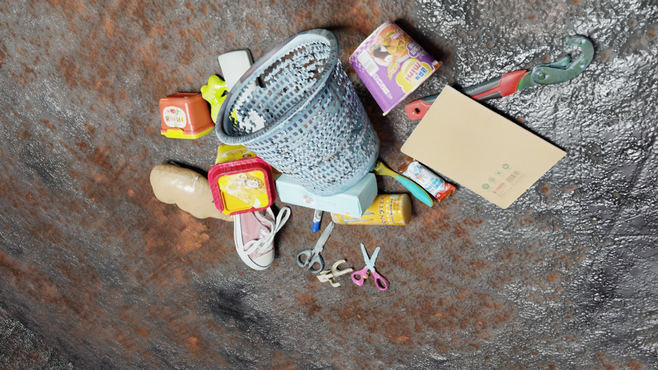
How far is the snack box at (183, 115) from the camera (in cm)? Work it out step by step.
Edges: (161, 123), (214, 123)
Physical span ≈ 10.4 cm
Apparent span = 214 - 161 = 53 px
Focal length ≈ 470 px
Depth = focal length · physical span / apparent span = 470 · 10.4 / 53 = 92.2 cm
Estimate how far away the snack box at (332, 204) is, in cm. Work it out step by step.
Edges: (277, 194), (377, 192)
Physical span ≈ 18.2 cm
Apparent span = √((377 - 277)² + (194 - 192)²) = 100 px
Depth = focal length · physical span / apparent span = 470 · 18.2 / 100 = 85.5 cm
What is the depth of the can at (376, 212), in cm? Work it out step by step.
Edges: (330, 213), (411, 213)
Physical span ≈ 15.3 cm
Apparent span = 411 - 330 = 81 px
Depth = focal length · physical span / apparent span = 470 · 15.3 / 81 = 88.8 cm
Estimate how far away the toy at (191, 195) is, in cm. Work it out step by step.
Edges: (150, 179), (233, 217)
Physical span ≈ 20.5 cm
Apparent span = √((233 - 150)² + (217 - 179)²) = 91 px
Depth = focal length · physical span / apparent span = 470 · 20.5 / 91 = 105.9 cm
